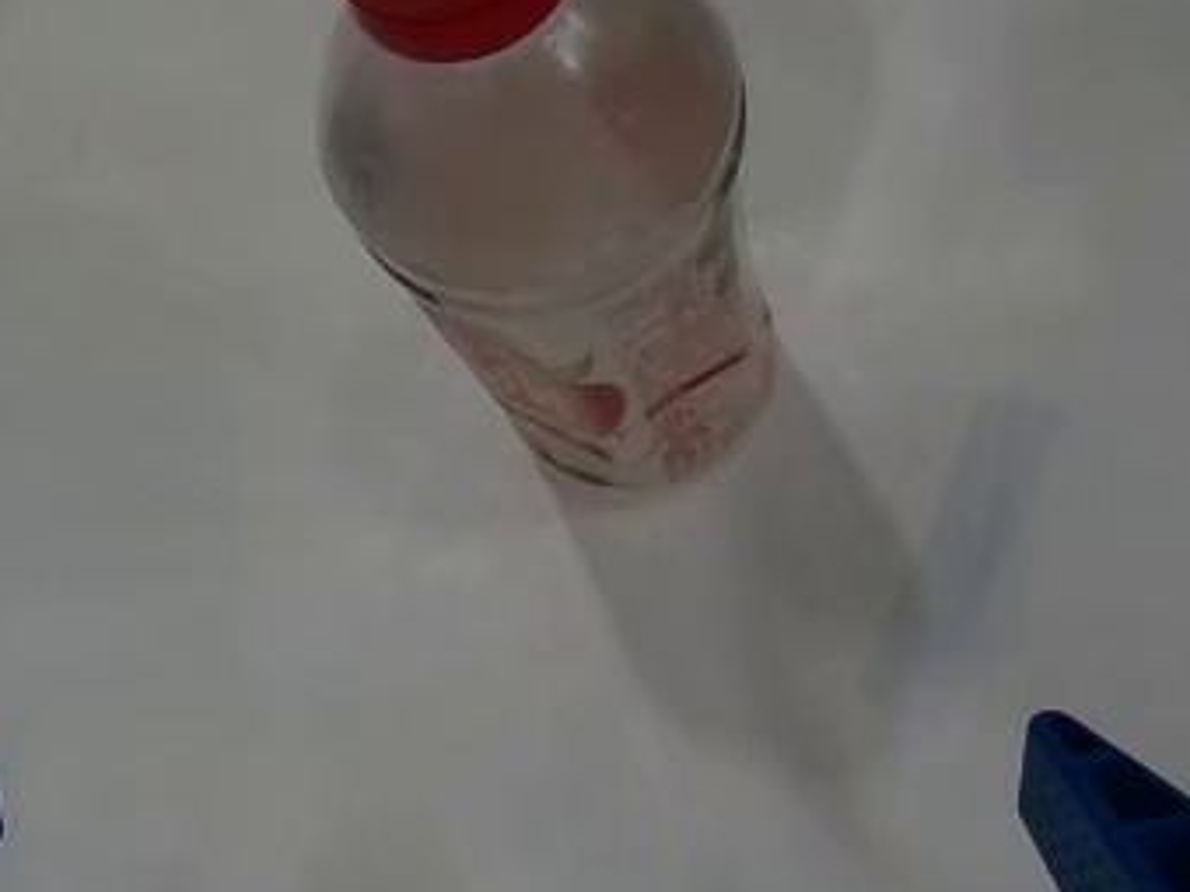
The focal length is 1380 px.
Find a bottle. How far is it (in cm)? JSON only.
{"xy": [554, 148], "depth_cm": 19.0}
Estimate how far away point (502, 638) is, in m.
0.34
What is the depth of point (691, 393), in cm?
28.2
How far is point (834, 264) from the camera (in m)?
0.35
